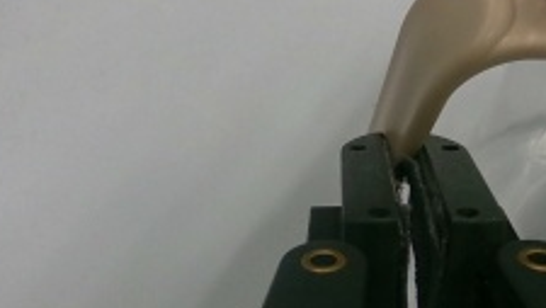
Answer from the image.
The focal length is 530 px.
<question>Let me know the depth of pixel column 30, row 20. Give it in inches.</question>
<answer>7.7</answer>
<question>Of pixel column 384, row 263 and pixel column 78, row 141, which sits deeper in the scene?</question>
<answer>pixel column 78, row 141</answer>
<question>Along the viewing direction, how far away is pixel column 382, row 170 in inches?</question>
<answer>3.9</answer>
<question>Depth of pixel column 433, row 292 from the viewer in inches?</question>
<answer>3.2</answer>
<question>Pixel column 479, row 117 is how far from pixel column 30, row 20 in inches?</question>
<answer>6.1</answer>
